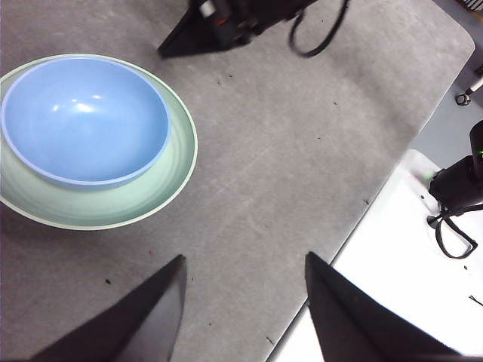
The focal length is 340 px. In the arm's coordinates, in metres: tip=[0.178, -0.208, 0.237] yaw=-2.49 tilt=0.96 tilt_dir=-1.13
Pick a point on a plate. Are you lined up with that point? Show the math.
Plate: pixel (177, 173)
Spot straight below the gripper: (176, 345)
Gap right in the image ≈ -0.021 m
Gap up in the image ≈ 0.143 m
Image right, in the arm's axes = (cos(yaw), sin(yaw)) = (cos(-2.49), sin(-2.49)) = (-0.795, -0.606)
Image up, in the arm's axes = (-sin(yaw), cos(yaw)) = (0.606, -0.795)
Move = gap right × image right + gap up × image up = -0.021 × (-0.795, -0.606) + 0.143 × (0.606, -0.795) = (0.103, -0.101) m
New position = tip + move = (0.178, -0.208) + (0.103, -0.101) = (0.281, -0.309) m
Distance to move = √(0.103² + (-0.101)²) = 0.144 m
Lined up (within 0.02 m)? 0.144 ≥ 0.02, so no
